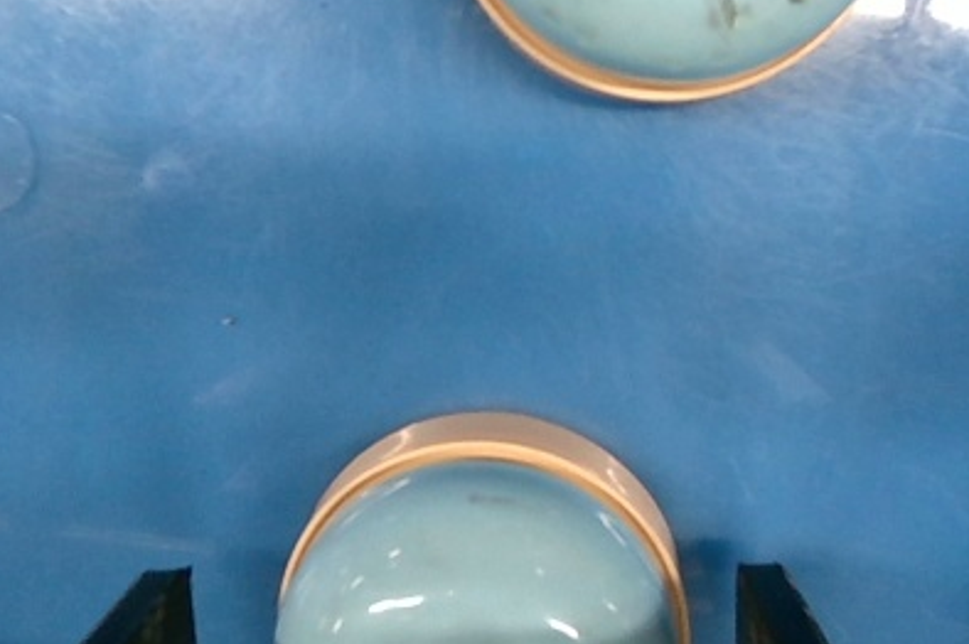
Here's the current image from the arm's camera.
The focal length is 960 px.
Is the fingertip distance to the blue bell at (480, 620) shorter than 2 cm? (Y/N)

N.

